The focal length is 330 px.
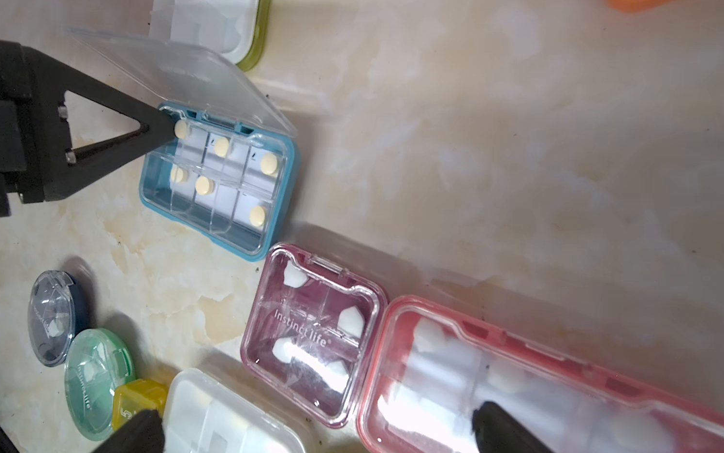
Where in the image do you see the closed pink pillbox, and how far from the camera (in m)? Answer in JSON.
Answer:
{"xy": [568, 414], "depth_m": 0.138}

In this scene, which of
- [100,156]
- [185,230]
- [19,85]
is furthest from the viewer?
[185,230]

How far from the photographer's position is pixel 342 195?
0.180 metres

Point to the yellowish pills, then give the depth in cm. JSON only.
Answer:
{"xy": [222, 146], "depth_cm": 19.1}

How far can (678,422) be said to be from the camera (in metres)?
0.124

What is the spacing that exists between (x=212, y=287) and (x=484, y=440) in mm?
175

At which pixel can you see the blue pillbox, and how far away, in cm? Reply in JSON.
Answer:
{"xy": [217, 186], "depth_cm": 19.3}

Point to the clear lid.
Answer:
(186, 76)

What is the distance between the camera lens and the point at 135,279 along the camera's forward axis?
0.232m

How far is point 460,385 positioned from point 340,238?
0.087m

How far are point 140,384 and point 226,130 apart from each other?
0.171 m

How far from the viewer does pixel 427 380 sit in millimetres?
143

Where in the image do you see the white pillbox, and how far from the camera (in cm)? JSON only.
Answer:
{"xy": [238, 444], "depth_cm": 16.5}

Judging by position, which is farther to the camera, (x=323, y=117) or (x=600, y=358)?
(x=323, y=117)

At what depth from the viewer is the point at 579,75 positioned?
0.150 metres

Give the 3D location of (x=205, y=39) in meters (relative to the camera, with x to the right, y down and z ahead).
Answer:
(-0.103, -0.113, 0.207)

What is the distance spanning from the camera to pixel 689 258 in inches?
5.25

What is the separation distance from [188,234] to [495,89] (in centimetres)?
20.2

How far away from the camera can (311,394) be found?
0.519 ft

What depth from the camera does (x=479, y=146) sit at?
160 millimetres

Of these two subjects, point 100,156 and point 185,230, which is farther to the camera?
point 185,230

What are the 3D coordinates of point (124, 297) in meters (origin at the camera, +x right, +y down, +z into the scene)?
(-0.189, 0.053, 0.234)
